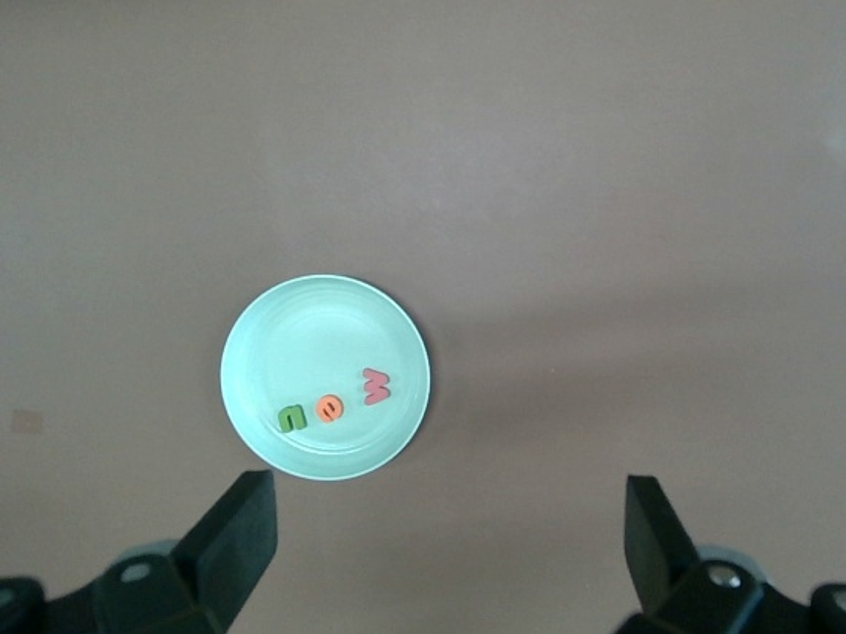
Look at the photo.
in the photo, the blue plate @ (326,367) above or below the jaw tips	above
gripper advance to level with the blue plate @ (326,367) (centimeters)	41.5
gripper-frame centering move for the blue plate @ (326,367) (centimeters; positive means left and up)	15.1, -8.4
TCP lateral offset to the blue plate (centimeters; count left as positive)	15.1
